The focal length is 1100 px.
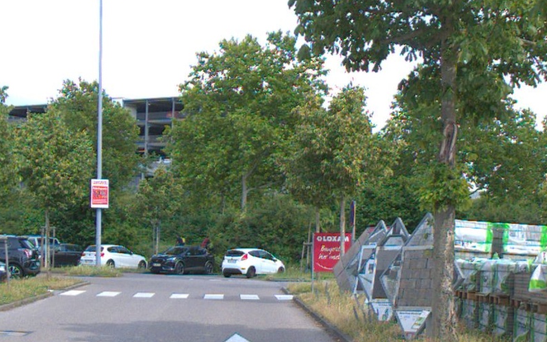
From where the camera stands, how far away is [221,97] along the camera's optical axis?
77.6 meters

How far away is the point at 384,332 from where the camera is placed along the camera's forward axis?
54.2 ft

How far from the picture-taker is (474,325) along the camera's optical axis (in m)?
16.8

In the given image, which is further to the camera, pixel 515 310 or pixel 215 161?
pixel 215 161

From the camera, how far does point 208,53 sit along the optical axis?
251ft

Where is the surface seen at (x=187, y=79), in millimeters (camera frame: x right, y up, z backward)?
(-6023, 6094, -77128)

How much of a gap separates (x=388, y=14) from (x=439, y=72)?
2246 millimetres

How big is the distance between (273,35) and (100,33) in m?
27.3

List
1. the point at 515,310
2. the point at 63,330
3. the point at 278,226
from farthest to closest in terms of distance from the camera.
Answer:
the point at 278,226 > the point at 63,330 > the point at 515,310

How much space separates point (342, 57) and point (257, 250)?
4207cm

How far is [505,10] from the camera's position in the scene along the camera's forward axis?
12.3 meters

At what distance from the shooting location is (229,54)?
251 ft

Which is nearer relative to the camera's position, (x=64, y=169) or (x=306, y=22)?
(x=306, y=22)

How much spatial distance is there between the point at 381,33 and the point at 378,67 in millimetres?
1425

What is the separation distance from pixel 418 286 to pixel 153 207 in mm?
47003

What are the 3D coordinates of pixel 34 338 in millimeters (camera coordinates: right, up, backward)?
(-3675, -2445, -16766)

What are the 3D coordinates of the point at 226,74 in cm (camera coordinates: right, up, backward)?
(-321, 624, -7594)

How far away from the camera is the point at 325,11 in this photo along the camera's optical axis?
14544mm

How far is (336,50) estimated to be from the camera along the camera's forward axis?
16.6m

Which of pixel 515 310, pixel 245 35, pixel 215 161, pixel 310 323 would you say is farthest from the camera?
pixel 245 35

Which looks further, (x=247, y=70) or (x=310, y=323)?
(x=247, y=70)

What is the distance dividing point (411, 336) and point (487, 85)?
12.3 feet

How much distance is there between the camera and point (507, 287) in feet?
53.0
